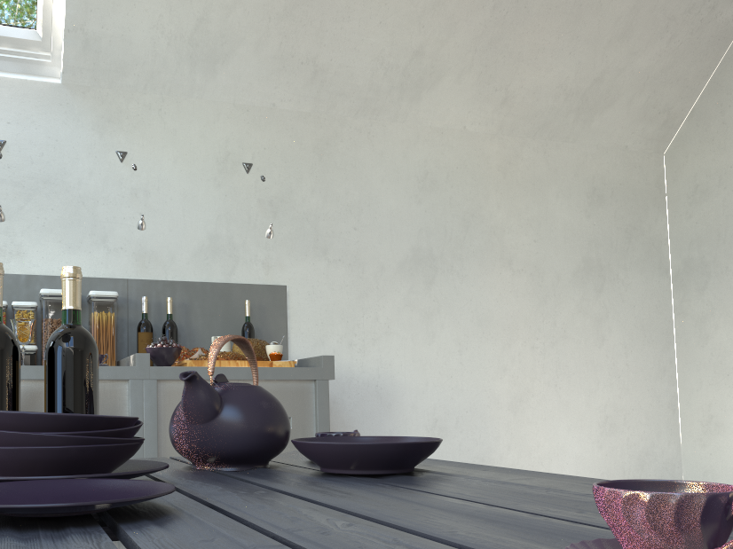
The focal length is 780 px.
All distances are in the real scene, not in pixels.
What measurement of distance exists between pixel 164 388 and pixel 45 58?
167 centimetres

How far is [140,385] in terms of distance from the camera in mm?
2839

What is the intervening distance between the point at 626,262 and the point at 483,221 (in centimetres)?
96

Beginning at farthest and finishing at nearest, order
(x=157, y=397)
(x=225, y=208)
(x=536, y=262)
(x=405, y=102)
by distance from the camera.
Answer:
(x=536, y=262) > (x=405, y=102) > (x=225, y=208) > (x=157, y=397)

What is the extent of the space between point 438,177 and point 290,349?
4.13 ft

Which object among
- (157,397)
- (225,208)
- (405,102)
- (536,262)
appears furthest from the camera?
(536,262)

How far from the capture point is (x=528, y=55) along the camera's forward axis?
13.8 ft

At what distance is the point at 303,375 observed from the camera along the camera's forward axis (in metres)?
3.13

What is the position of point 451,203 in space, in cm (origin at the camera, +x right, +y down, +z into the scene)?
(44, -37, 426)

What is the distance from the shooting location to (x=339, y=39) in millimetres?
3802

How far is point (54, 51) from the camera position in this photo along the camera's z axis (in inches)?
136

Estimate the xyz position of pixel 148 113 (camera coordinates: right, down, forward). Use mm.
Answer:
(-1011, -756, 3618)

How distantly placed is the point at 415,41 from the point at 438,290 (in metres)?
1.23

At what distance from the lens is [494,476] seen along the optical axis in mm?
1102

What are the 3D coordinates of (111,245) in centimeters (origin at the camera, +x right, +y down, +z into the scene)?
(-115, -14, 344)

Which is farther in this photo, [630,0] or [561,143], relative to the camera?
[561,143]

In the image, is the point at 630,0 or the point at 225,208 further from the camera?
the point at 630,0

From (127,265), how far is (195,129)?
0.75m

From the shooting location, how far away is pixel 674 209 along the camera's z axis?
4.85 m

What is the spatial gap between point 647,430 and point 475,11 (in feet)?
8.12

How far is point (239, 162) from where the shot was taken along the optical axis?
377 centimetres

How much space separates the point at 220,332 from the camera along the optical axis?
11.7ft
